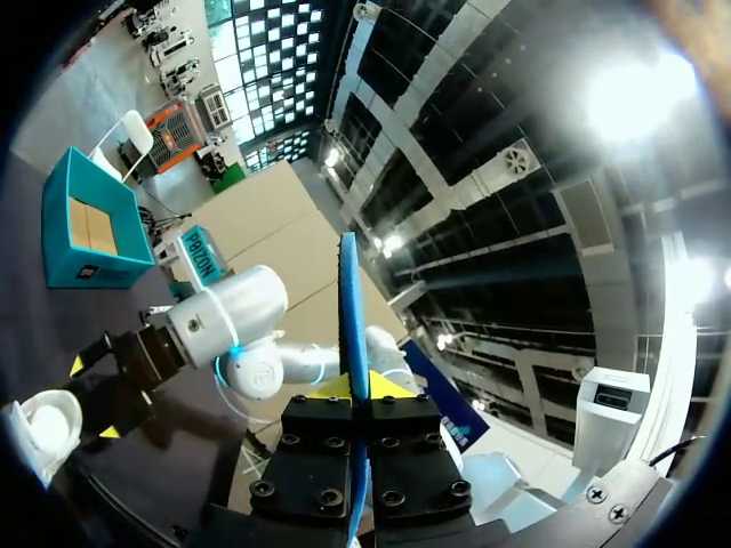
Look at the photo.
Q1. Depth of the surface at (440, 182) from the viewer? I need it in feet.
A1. 16.4

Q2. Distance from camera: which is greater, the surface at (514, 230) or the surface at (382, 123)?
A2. surface at (382, 123)

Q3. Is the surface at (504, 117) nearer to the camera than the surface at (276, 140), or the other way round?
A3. surface at (504, 117)

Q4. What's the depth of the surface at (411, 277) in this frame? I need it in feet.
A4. 26.5

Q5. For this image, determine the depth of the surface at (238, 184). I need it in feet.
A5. 7.4

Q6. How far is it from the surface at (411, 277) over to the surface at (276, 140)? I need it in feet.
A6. 22.9

